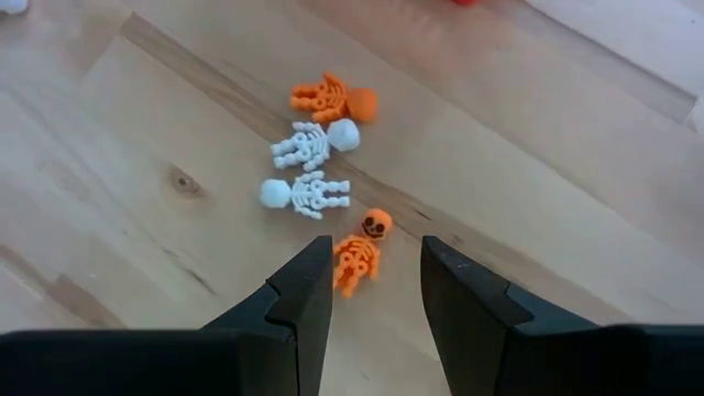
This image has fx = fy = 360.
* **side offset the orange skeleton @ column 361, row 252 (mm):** 6 left
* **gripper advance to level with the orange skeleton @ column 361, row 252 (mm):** 22
